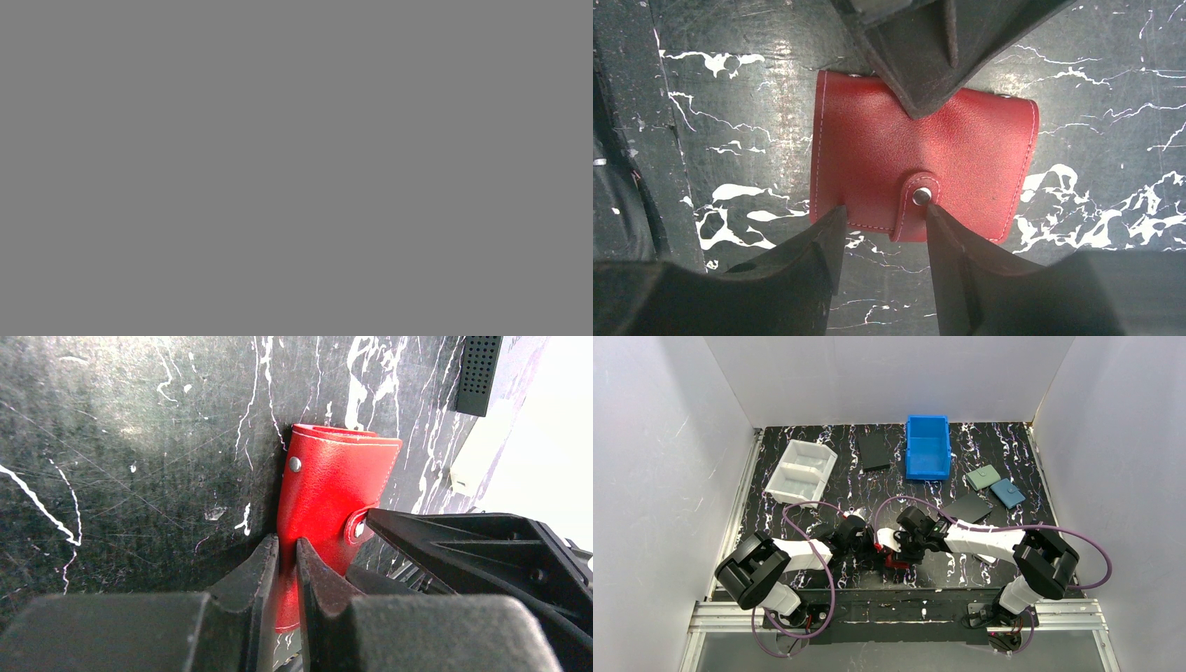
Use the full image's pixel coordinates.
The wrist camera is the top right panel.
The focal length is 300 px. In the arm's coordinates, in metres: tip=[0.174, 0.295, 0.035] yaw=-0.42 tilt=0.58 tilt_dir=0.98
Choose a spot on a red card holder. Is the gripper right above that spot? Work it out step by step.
Red card holder: at (921, 147)
Where the gripper would land: (886, 209)
Offset right in the picture: about 0.016 m
Offset up in the picture: about 0.031 m
Picture right, in the arm's axes = (cos(yaw), sin(yaw)) = (cos(-0.42), sin(-0.42)) = (0.913, -0.408)
Picture up, in the arm's axes = (-sin(yaw), cos(yaw)) = (0.408, 0.913)
Move = offset right * picture right + offset up * picture up = 0.016 * (0.913, -0.408) + 0.031 * (0.408, 0.913) = (0.027, 0.022) m
Goal = tip + move = (0.174, 0.295) + (0.027, 0.022) = (0.201, 0.317) m
Distance to move = sqrt(0.027^2 + 0.022^2) = 0.035 m
Lined up (within 0.02 m)? 0.035 >= 0.02, so no
